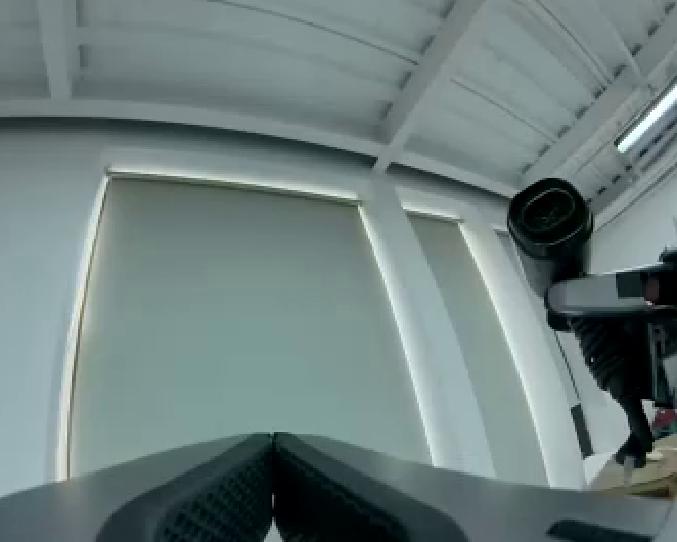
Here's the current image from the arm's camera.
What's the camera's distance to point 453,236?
250.8 cm
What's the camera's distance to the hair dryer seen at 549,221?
24.5 cm
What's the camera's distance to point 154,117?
132.0 cm
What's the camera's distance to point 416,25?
149.5 cm
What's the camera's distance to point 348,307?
164.2 cm
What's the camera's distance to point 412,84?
177.9 cm
